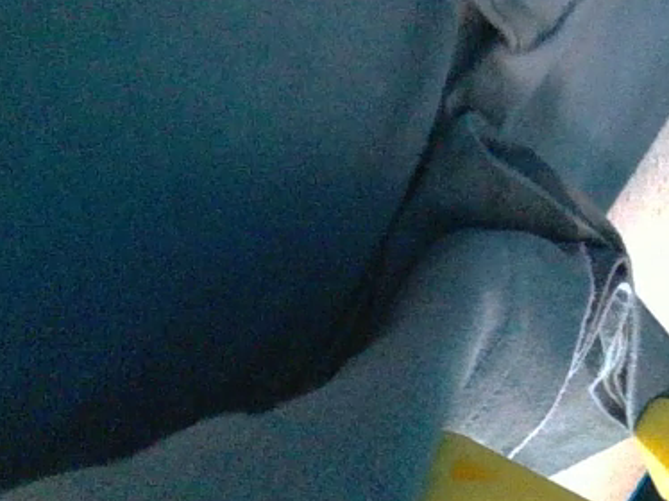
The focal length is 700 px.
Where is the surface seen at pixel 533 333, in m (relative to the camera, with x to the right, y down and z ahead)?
(0.044, 0.018, 0.150)

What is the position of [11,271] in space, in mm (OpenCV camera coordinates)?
(-60, 4, 135)

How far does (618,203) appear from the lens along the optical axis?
0.30 m

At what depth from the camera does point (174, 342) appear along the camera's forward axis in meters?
0.17

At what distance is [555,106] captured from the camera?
210mm

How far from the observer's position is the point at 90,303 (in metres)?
0.15

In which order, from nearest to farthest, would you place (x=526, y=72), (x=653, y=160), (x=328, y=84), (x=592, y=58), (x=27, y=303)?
(x=27, y=303), (x=328, y=84), (x=526, y=72), (x=592, y=58), (x=653, y=160)

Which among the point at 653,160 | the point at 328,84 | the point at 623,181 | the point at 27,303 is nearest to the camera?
the point at 27,303

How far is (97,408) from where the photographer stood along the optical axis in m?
0.16

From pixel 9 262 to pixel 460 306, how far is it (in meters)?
0.09

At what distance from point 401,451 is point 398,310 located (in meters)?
0.05

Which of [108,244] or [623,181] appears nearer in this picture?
[108,244]

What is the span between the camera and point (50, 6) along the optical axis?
0.12 meters

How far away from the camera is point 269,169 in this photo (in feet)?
0.53

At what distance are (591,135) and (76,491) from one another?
201 mm

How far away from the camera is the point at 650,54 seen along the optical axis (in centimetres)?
23.3

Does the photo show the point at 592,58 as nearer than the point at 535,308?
No

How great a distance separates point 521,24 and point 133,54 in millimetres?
98

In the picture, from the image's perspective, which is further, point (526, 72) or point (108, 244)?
point (526, 72)

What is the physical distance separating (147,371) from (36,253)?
0.04m

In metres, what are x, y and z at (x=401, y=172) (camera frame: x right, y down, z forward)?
(0.019, -0.021, 0.190)

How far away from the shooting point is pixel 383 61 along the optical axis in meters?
0.17

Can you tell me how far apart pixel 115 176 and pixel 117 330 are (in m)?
0.04
